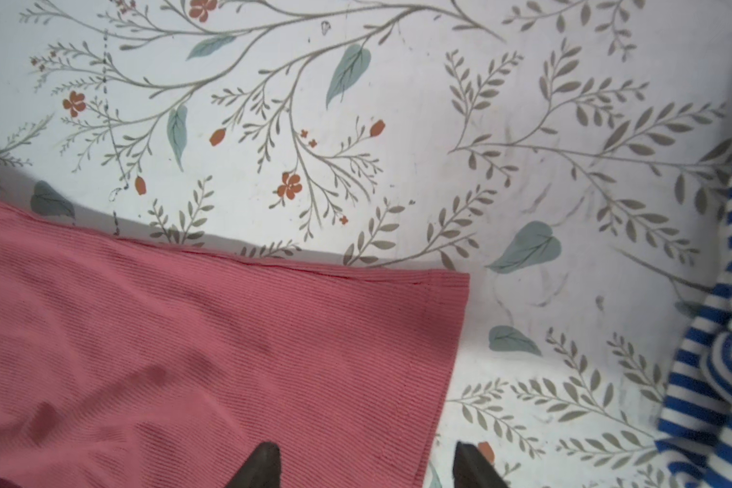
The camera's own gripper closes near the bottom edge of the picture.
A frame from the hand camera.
**Looking at the image, how far left or right of the fingertips is the ribbed cloth at <108, 363>, in cm? Format: JSON Use signs: + is left.**
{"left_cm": 13.8}

**Approach-axis distance from fingertips to the ribbed cloth at <108, 363>, please. Give it in cm. Format: JSON**
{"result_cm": 7.5}

